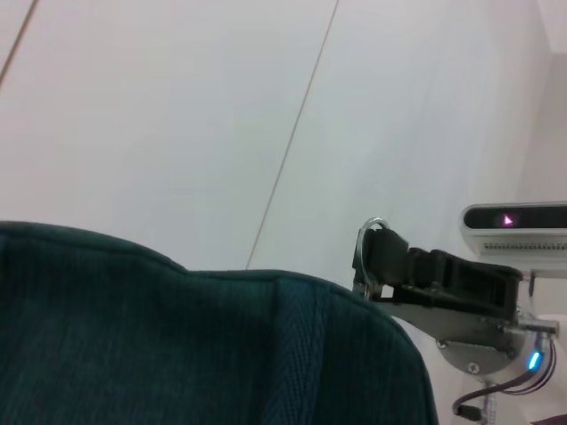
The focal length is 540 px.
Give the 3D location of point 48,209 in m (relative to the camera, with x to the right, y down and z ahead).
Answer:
(-0.209, -0.002, 0.486)

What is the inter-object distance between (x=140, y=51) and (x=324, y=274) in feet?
1.499

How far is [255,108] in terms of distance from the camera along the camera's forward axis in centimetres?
66.4

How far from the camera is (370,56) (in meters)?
0.842

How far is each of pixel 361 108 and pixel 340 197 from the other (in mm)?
143

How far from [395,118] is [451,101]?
22.9cm

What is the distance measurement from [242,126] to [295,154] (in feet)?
0.367

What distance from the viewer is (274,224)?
28.70 inches

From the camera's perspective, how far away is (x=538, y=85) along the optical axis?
60.04 inches

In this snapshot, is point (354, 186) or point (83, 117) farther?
point (354, 186)

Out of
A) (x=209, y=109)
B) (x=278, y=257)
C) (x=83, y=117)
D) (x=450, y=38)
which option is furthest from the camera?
(x=450, y=38)

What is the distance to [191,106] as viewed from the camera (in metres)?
0.588

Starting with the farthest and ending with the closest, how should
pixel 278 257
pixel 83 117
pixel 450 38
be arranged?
pixel 450 38, pixel 278 257, pixel 83 117

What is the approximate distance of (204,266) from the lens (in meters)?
0.645

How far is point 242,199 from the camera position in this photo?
0.673 m

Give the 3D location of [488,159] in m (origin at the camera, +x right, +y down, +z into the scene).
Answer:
(0.495, -0.127, 1.325)

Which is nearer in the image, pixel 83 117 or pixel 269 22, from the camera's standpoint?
pixel 83 117

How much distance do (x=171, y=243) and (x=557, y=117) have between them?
132.7cm

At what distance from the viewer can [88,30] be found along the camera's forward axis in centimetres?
48.7

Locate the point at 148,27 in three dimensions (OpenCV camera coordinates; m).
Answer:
(-0.131, -0.181, 0.533)

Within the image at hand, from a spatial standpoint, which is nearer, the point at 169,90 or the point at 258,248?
the point at 169,90

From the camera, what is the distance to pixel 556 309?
4.639 feet

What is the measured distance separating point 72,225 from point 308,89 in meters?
0.372
